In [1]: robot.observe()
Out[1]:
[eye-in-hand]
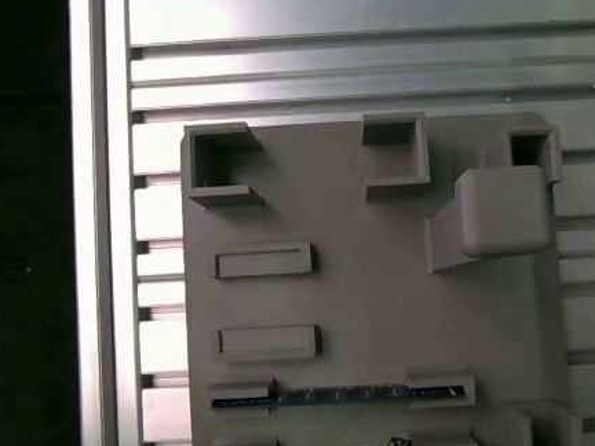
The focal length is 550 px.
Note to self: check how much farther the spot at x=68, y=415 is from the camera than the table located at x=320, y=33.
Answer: 805 millimetres
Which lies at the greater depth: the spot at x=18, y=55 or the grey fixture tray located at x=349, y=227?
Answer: The spot at x=18, y=55
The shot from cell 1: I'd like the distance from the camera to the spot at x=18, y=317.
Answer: 1187 millimetres
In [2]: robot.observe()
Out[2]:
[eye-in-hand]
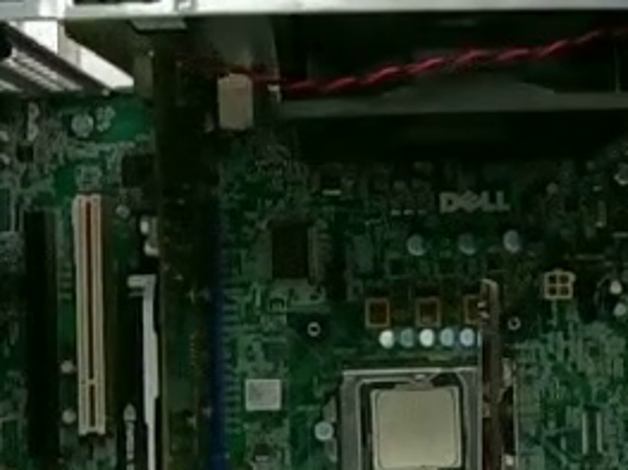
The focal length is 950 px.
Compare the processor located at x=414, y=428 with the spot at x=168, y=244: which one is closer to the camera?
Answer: The spot at x=168, y=244
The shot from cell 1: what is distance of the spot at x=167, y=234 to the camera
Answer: 335 millimetres
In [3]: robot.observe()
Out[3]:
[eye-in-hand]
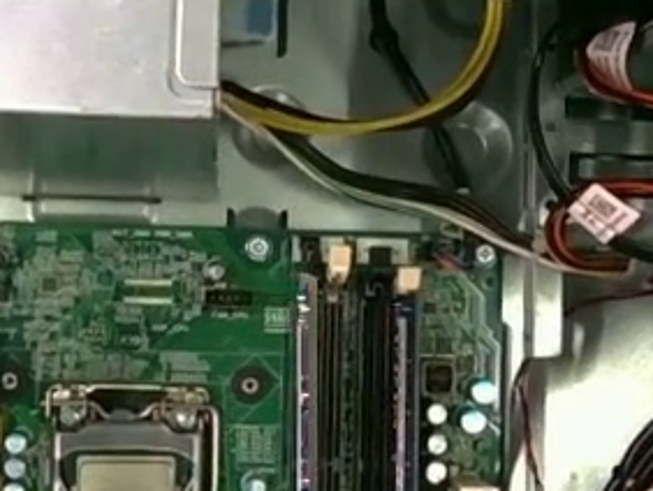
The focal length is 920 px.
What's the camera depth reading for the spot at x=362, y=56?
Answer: 310 millimetres
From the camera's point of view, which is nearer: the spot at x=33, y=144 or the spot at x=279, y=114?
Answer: The spot at x=33, y=144
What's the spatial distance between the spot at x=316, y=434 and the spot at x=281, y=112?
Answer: 99 millimetres
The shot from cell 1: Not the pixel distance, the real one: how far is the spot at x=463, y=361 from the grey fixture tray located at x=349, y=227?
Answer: 101 millimetres
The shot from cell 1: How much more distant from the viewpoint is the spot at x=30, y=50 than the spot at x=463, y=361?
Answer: 965 millimetres
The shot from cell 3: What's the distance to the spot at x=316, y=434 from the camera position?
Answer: 284 millimetres
